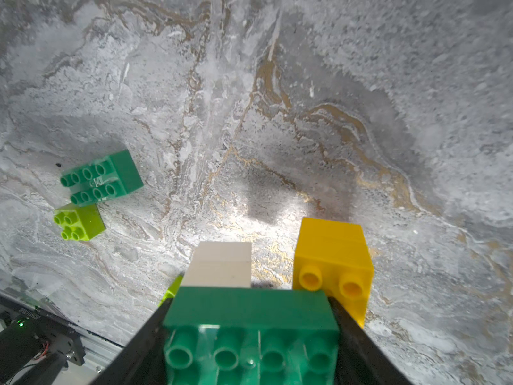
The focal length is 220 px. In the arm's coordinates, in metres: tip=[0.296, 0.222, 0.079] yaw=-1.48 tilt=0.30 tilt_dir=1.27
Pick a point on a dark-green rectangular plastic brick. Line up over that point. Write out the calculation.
Dark-green rectangular plastic brick: pixel (250, 336)
Spot straight below the gripper: (253, 311)
Gap right in the image ≈ 0.005 m
Gap up in the image ≈ 0.012 m (as if seen from straight overhead; perspective puts the point's pixel below the landing spot)
Image right, in the arm's axes = (cos(yaw), sin(yaw)) = (cos(-1.48), sin(-1.48)) = (0.091, -0.996)
Image up, in the arm's axes = (-sin(yaw), cos(yaw)) = (0.996, 0.091)
Move = gap right × image right + gap up × image up = 0.005 × (0.091, -0.996) + 0.012 × (0.996, 0.091) = (0.012, -0.004) m
New position = tip + move = (0.296, 0.222) + (0.012, -0.004) = (0.308, 0.218) m
Distance to move = √(0.012² + (-0.004)²) = 0.013 m
Lined up to begin with (within 0.02 m)? 0.013 < 0.02, so yes
